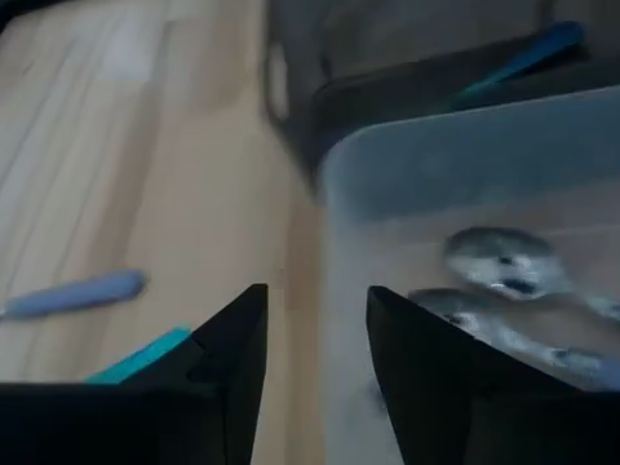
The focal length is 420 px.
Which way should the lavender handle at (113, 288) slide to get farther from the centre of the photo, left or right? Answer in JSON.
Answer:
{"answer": "left"}
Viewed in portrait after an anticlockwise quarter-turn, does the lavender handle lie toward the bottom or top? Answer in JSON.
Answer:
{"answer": "bottom"}
